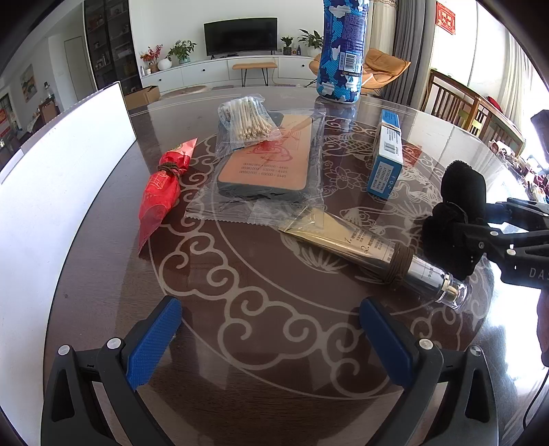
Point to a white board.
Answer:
(51, 178)

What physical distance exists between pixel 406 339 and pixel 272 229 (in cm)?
10.9

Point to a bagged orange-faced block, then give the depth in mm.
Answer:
(271, 161), 176 mm

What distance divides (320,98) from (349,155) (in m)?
0.225

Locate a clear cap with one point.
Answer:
[456,294]

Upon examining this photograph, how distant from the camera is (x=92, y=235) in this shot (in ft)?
0.484

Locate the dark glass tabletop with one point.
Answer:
(275, 285)

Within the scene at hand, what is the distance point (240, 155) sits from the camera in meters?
0.182

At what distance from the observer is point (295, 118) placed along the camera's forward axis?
0.238 meters

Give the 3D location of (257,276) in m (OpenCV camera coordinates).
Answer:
(-0.007, 0.023, 0.127)

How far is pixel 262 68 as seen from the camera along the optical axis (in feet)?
6.266

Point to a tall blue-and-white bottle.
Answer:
(340, 51)

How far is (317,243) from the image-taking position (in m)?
0.137

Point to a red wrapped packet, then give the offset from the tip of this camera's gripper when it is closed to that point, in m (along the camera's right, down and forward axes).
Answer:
[163,187], offset (-0.080, -0.074, 0.013)

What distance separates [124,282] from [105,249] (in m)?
0.044

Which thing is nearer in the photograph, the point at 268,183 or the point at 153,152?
the point at 268,183

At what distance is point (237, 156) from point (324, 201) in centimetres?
8.8

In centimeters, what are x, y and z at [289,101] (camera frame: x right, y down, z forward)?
(3.7, -24.0, 31.5)

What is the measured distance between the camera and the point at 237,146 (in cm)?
18.1

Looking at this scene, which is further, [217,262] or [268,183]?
[268,183]

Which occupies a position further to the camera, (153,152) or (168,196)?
(153,152)

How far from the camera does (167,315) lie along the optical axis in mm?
94

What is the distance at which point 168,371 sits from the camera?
0.091m
